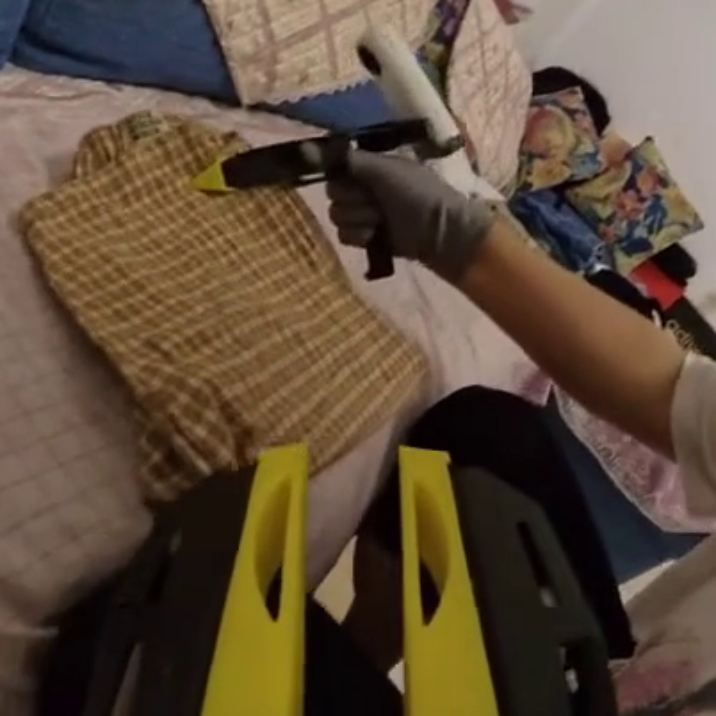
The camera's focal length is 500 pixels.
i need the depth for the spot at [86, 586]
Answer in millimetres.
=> Roughly 273 millimetres.
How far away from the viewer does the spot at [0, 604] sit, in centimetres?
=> Roughly 23.1 centimetres.
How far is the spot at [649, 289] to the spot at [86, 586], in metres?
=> Roughly 3.189 metres.
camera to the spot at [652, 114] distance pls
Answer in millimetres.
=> Roughly 2725 millimetres.
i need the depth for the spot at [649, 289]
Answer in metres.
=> Roughly 2.744 metres.
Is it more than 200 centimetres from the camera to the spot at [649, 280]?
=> Yes.
